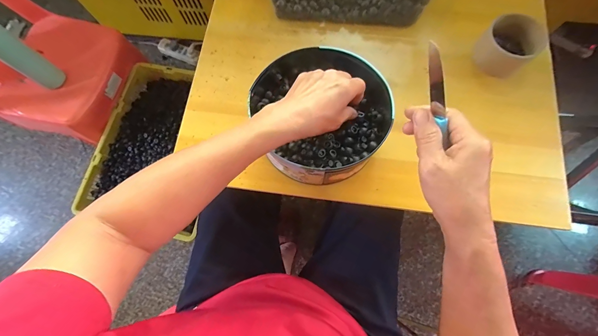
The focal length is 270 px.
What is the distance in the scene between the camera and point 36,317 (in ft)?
0.596

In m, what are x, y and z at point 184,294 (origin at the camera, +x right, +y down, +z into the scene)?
(-0.200, 0.222, 0.467)

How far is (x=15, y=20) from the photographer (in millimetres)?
1137

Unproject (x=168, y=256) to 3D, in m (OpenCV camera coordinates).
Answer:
(-0.437, 0.296, 0.895)

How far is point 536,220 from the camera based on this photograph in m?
0.389

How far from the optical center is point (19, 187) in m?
0.959

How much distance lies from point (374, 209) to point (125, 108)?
30.21 inches

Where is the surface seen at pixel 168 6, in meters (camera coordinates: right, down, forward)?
(-0.452, -0.560, 0.928)

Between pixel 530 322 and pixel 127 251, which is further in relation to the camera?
pixel 530 322

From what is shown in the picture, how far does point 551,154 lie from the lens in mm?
403

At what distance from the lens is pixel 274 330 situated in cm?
28.0

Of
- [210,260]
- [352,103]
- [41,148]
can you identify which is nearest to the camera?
[352,103]

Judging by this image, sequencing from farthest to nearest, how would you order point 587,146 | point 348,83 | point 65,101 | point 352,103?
1. point 587,146
2. point 65,101
3. point 352,103
4. point 348,83

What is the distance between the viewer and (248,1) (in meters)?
0.492

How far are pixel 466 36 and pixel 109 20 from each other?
1.146 meters

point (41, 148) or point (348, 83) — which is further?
point (41, 148)

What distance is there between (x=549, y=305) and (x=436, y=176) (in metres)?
0.938

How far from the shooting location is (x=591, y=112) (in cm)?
104.0

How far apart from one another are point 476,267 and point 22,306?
0.350 metres

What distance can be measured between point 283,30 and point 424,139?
346 millimetres

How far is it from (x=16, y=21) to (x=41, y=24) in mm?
625

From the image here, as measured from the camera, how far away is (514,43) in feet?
1.419

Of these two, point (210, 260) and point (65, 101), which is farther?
point (65, 101)
